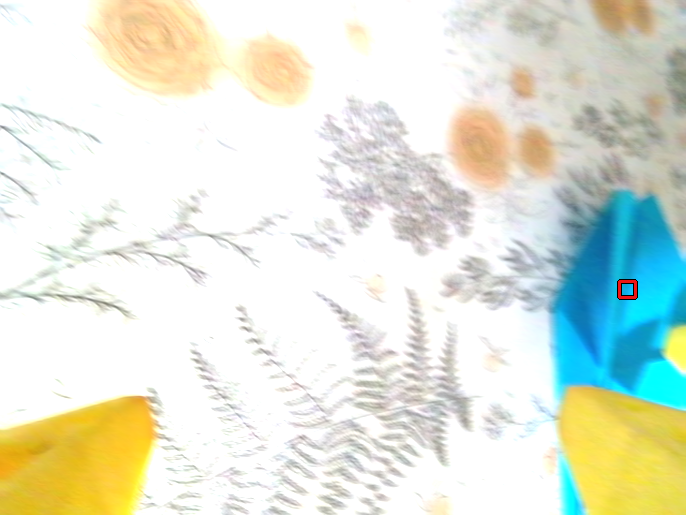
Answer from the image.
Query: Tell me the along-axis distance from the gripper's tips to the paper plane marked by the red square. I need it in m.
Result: 0.124 m
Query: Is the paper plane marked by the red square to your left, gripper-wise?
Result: nope
